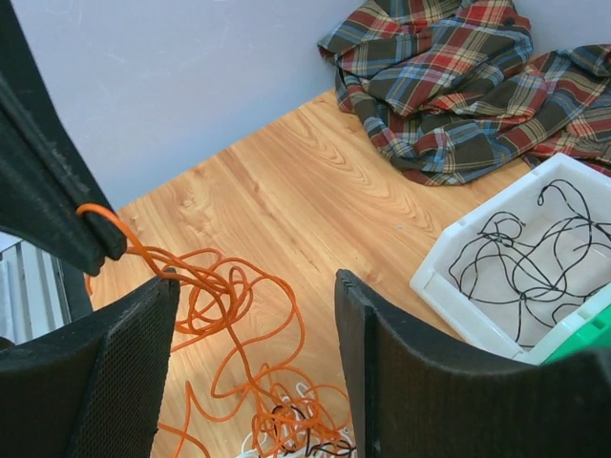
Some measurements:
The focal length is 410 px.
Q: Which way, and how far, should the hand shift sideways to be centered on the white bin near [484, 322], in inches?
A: Right: 7.0 in
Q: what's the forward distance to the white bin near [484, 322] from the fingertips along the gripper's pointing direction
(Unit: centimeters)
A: Approximately 7.7 cm
